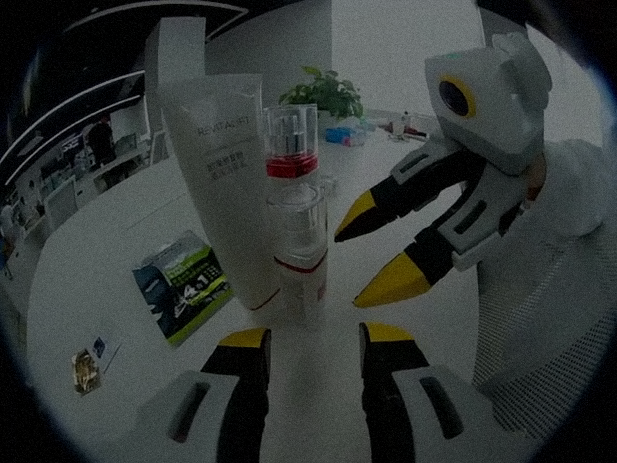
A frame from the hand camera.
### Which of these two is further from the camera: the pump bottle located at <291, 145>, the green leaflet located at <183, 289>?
The green leaflet.

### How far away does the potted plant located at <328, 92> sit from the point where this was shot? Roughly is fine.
0.74 m.

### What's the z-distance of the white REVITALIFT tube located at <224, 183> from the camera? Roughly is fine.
0.09 m.

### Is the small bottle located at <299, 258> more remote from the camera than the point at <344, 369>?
No.

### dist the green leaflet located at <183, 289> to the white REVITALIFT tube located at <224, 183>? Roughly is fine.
0.17 m.

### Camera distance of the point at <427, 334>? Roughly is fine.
0.15 m.

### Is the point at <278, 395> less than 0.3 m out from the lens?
Yes.

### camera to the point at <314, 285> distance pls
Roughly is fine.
0.13 m.

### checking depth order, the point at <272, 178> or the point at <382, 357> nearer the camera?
The point at <382, 357>.

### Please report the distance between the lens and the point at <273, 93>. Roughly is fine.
2.38 m.

